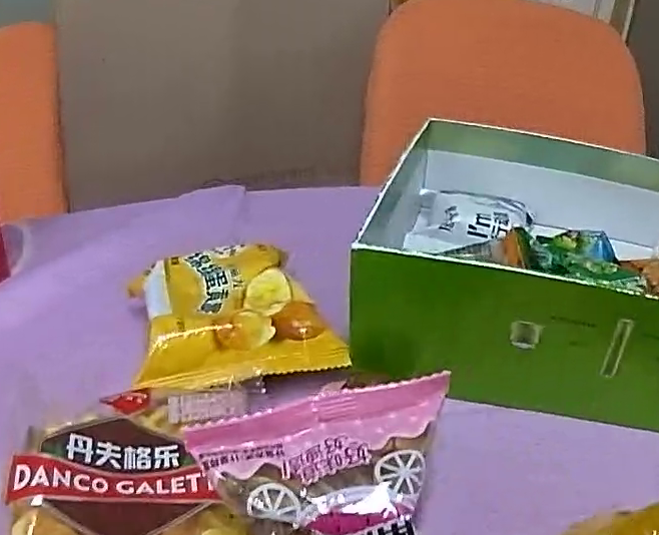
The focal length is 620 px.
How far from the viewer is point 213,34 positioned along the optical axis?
74.0 cm

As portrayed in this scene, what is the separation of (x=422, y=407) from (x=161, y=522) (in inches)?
3.42

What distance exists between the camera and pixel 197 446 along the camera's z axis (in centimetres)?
16.4

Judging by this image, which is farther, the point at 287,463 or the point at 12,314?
the point at 12,314

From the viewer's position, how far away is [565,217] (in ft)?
1.370

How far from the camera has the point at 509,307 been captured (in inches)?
9.17

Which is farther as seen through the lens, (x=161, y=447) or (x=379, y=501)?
(x=161, y=447)

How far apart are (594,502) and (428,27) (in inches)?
24.19

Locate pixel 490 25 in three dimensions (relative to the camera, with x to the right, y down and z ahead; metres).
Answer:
(0.171, -0.304, 0.698)

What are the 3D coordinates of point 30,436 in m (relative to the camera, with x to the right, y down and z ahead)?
(-0.103, 0.047, 0.187)

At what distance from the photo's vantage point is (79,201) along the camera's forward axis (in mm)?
802

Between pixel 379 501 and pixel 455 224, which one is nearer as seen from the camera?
pixel 379 501

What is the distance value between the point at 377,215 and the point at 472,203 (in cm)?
10.8

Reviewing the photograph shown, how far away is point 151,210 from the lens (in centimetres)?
44.7

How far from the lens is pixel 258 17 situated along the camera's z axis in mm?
742

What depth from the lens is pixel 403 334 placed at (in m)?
0.253

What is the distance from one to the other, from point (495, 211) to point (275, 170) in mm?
513
